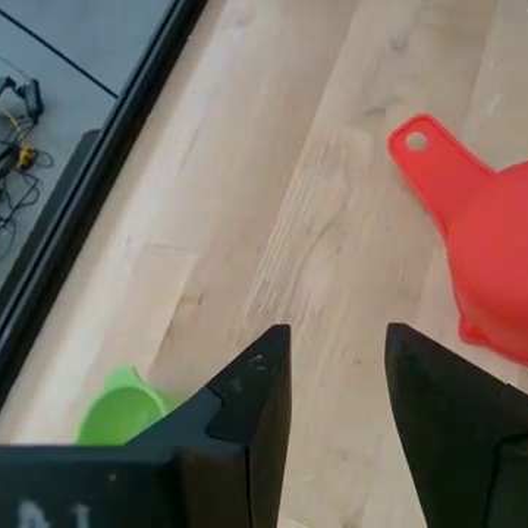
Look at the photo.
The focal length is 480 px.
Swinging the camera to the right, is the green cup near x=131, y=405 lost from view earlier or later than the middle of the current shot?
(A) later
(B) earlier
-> (B)
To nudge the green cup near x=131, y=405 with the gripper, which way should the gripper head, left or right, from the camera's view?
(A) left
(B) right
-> (A)
